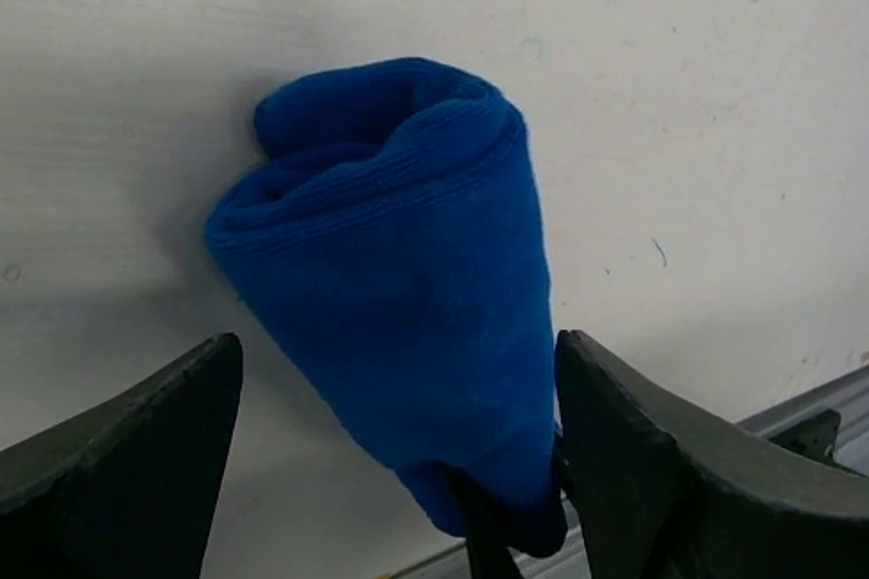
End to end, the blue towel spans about 12.8 cm.
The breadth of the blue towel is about 7.5 cm.
